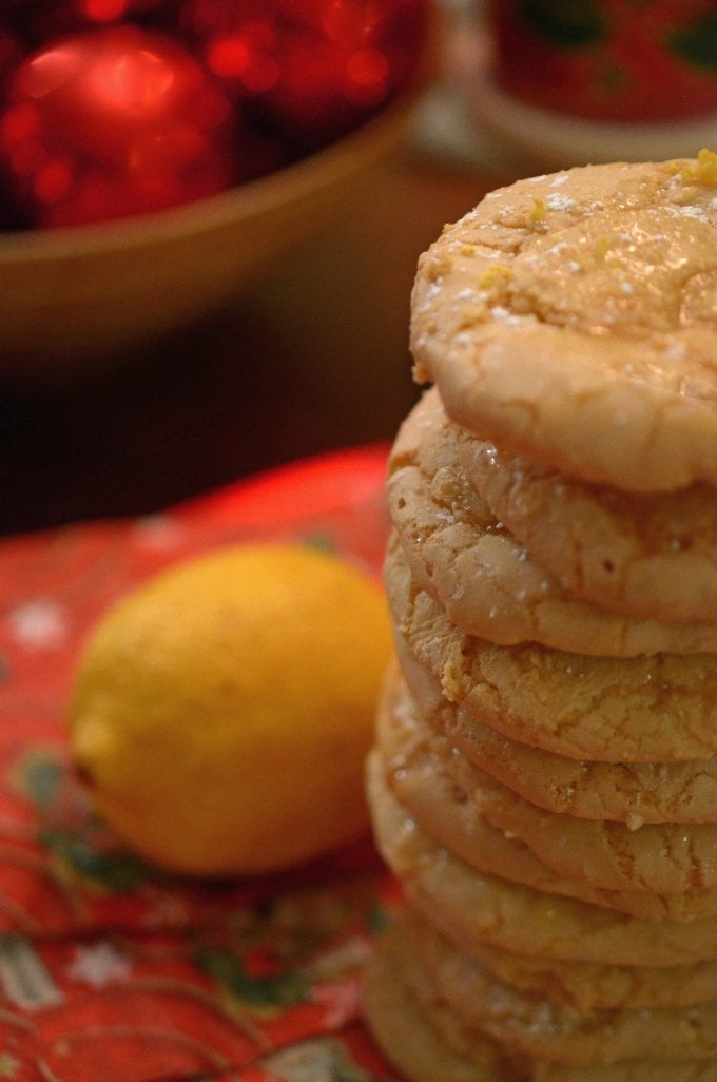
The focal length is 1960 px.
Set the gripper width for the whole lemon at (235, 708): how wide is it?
roughly 5.6 centimeters
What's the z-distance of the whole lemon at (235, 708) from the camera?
roughly 35.1 centimeters
